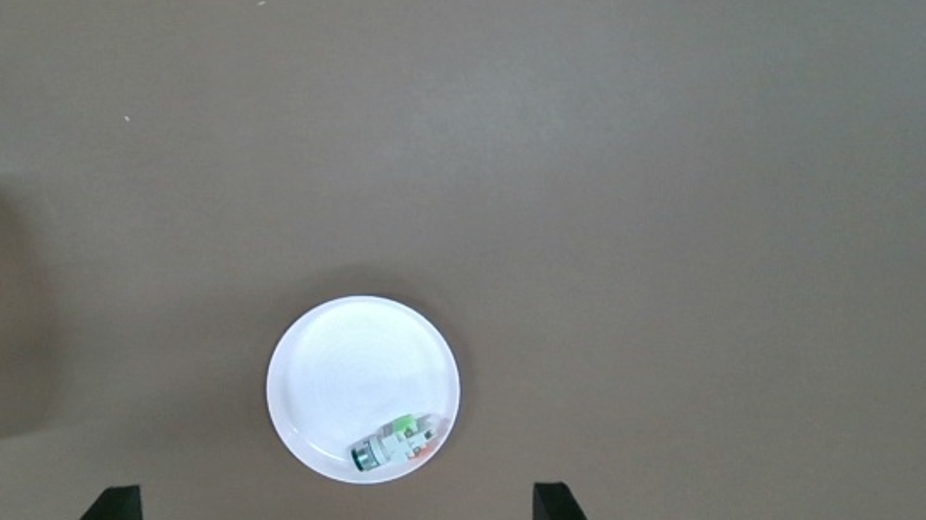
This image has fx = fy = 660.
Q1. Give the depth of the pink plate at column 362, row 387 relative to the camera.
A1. Around 644mm.

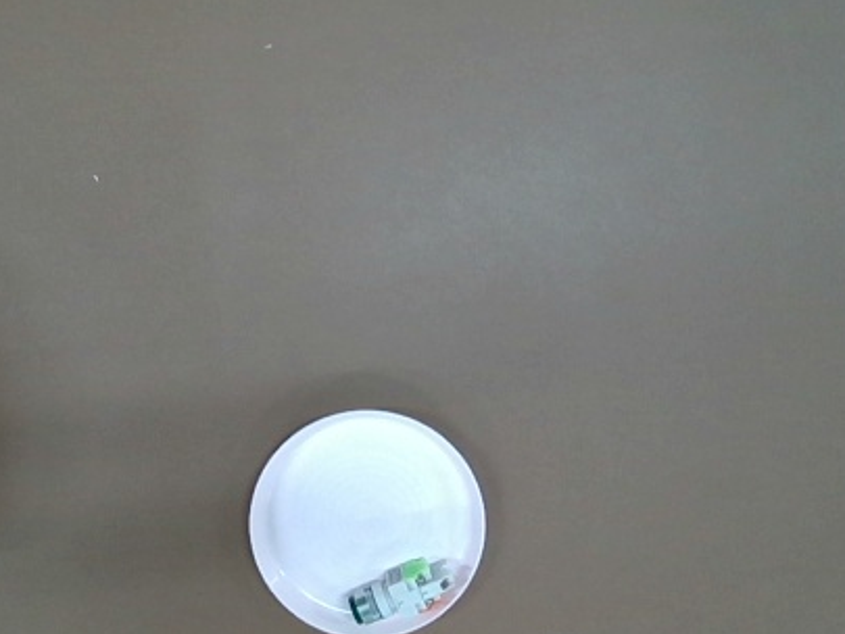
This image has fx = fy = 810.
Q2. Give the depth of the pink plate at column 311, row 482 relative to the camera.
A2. Around 641mm.

